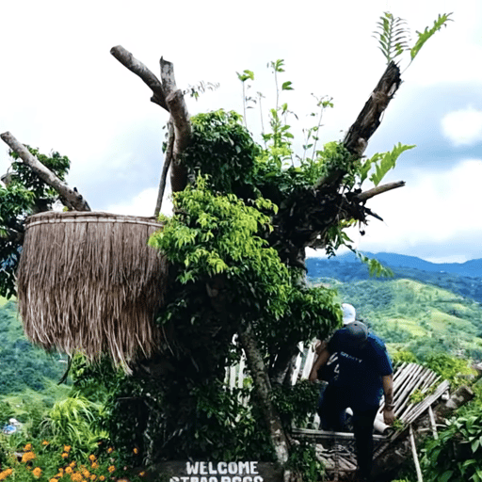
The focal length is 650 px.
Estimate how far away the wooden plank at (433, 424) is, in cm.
606.2
